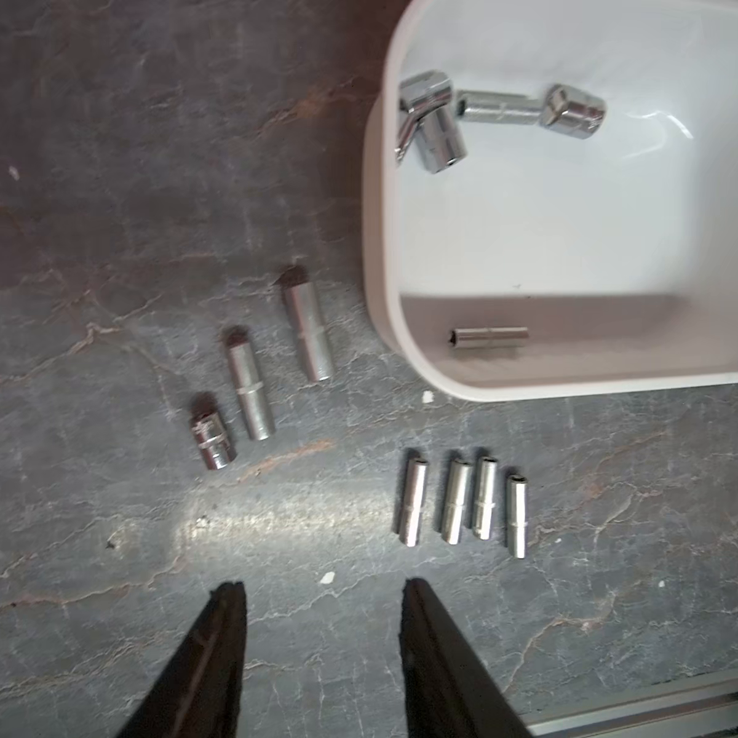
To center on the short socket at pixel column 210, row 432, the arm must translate left.
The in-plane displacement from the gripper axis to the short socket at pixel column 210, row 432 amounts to 6cm left and 3cm down.
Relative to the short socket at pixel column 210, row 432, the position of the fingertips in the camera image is lower.
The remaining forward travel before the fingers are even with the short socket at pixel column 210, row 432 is 11cm.
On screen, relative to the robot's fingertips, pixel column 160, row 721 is lower.
